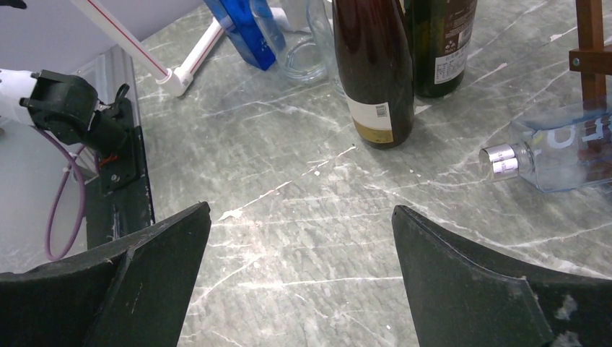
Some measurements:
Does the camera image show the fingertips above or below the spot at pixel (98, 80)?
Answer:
below
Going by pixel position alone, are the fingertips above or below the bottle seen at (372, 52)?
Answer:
below
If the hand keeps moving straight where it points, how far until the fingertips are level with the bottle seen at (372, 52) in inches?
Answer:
6.8 in
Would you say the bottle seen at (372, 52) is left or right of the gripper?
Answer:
right
